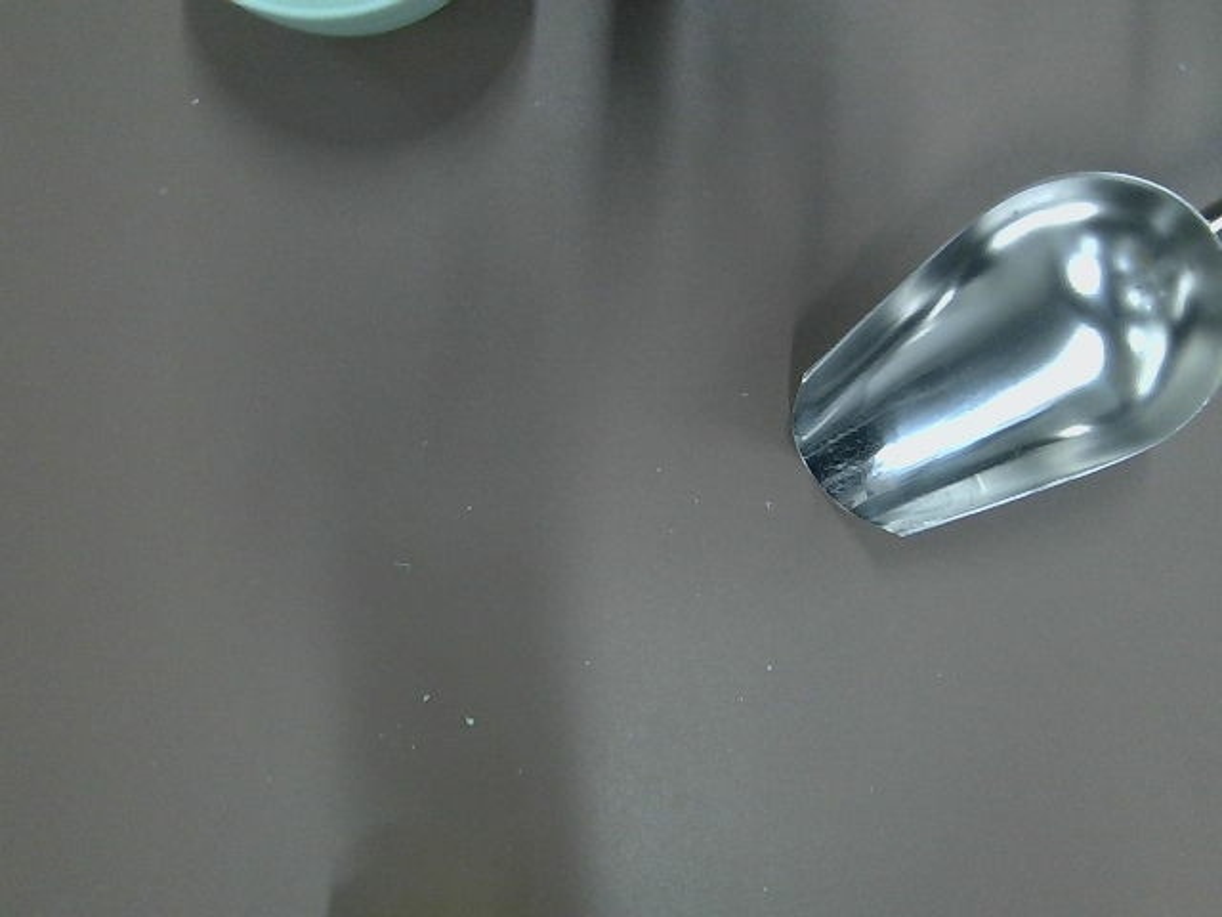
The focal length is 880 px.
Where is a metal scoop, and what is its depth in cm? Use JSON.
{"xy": [1051, 344], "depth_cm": 30.7}
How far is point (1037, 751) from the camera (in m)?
0.335
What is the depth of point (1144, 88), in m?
0.329
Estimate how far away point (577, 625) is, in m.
0.340
